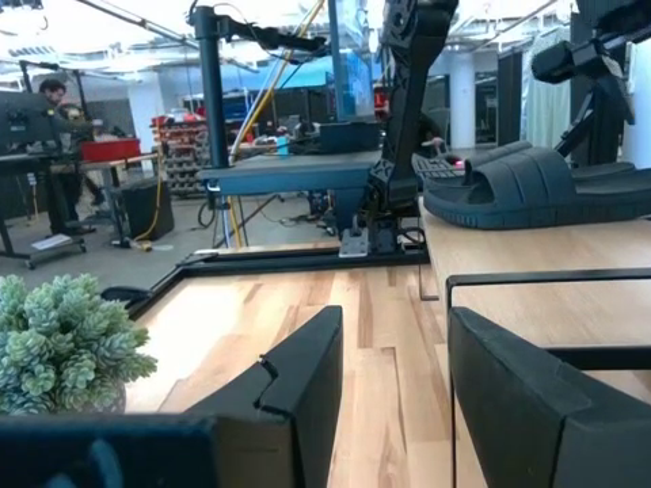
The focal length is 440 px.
What forward distance along the tool axis separates the fingertips from the dark slide at <522, 194>?
30.1 centimetres
Figure out whether the dark slide at <522, 194> lies left or right of the hand.
Right
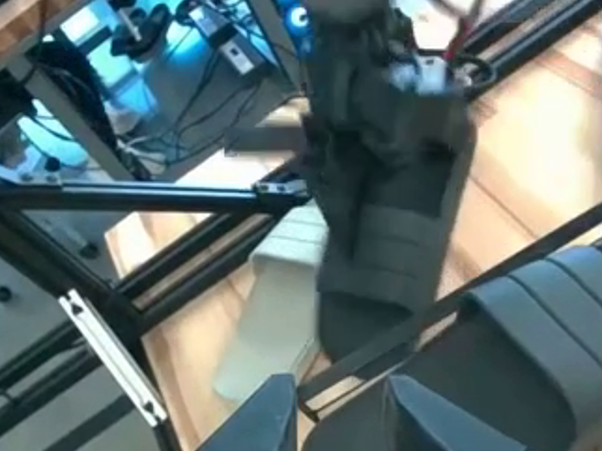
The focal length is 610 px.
What forward distance along the tool axis separates the fingertips from the dark slide at <591, 343>?
14.9 centimetres
Figure out whether the dark slide at <591, 343> lies left or right of the hand.
Right
